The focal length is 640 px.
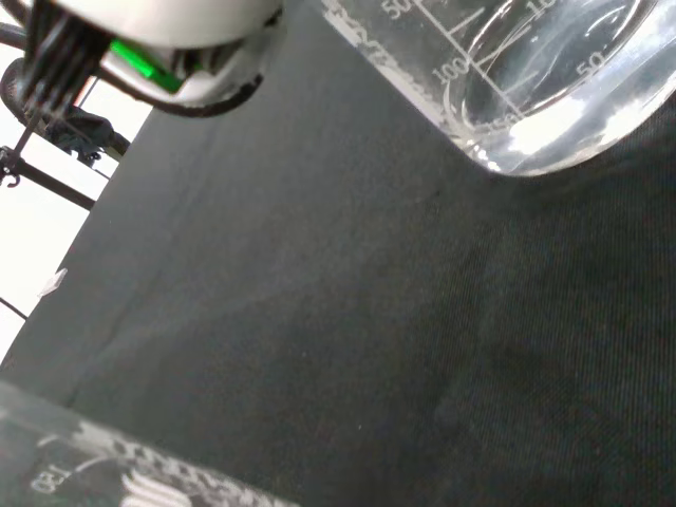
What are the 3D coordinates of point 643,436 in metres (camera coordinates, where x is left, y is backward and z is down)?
(-0.047, -0.102, 0.028)

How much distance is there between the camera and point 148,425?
242 millimetres

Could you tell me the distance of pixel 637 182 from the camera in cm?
13.1

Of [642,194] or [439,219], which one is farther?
[439,219]

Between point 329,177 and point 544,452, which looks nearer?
point 544,452

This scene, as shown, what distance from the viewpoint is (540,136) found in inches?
5.62

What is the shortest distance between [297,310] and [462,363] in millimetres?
78

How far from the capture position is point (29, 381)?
0.41 meters

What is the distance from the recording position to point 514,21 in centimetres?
12.7

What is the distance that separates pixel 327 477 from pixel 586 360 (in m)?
0.07

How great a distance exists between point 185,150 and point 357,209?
0.863ft

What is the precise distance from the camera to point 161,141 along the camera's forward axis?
0.53 metres

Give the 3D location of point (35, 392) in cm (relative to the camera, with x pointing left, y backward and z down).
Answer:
(18.3, -38.9, 8.3)

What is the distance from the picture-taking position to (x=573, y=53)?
13.2 centimetres

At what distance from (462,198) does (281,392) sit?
0.07m

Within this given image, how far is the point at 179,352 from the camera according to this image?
0.26 m

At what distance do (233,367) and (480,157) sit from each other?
4.38 inches

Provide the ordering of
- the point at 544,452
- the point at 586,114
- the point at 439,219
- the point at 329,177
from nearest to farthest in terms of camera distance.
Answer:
the point at 544,452
the point at 586,114
the point at 439,219
the point at 329,177

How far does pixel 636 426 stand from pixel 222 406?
0.14 metres

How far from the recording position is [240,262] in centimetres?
26.3

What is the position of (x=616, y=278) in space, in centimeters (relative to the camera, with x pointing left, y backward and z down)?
(-5.2, -12.2, 0.4)

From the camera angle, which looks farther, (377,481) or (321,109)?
(321,109)

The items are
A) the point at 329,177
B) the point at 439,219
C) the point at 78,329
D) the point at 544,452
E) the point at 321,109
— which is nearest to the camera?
the point at 544,452
